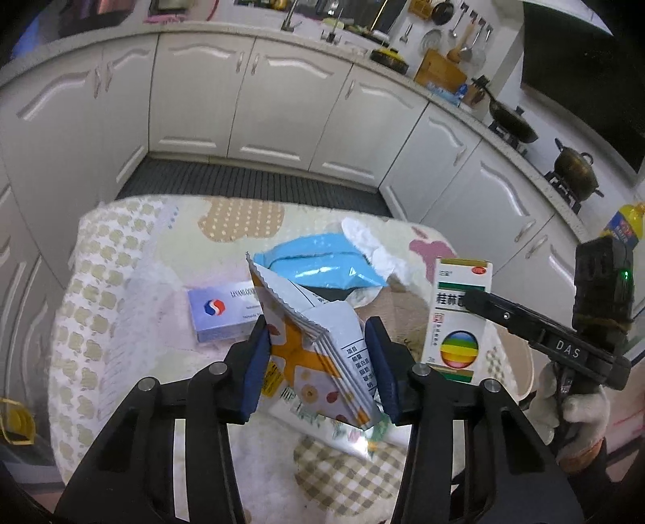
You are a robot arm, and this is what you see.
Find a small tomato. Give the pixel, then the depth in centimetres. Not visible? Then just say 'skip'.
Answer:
skip
Point to the table. Not visible? Then just say 'skip'.
Answer:
(121, 282)
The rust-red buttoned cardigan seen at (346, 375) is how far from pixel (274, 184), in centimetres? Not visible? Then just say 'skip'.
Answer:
skip
What distance separates the shiny blue bag seen at (322, 266) from the camera, in centimetres? Not visible? Then just say 'skip'.
Answer:
21.9 centimetres
At which pixel can you see a wrapper, and how far away, in centimetres? Not visible? Then just say 'skip'.
Answer:
(319, 343), 9.5 centimetres
Where in the image do you see a small box, and how far from the camera (in centimetres)? Not visible? Then just say 'skip'.
Answer:
(225, 312), 19.1 centimetres
